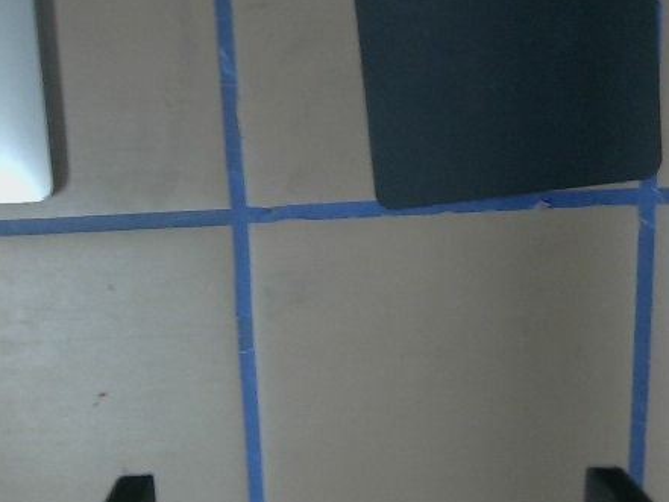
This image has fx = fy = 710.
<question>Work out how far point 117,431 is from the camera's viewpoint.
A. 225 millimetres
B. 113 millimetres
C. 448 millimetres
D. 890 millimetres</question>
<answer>C</answer>
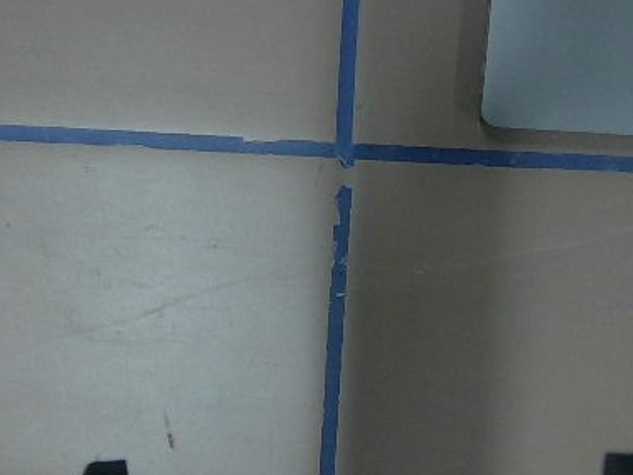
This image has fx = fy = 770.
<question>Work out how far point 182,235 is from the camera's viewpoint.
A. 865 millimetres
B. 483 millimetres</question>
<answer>B</answer>
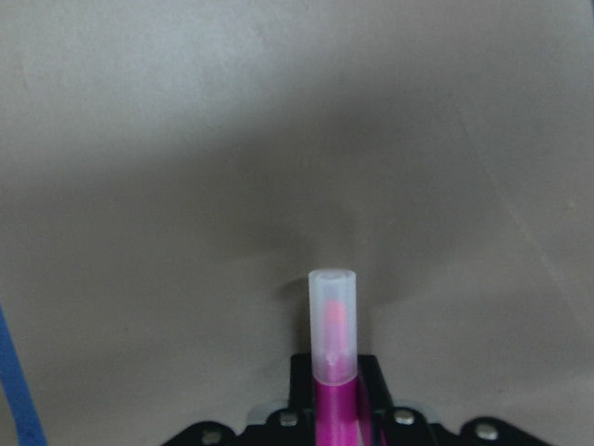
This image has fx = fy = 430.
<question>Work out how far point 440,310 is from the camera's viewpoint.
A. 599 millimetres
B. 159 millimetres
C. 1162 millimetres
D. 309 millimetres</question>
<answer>B</answer>
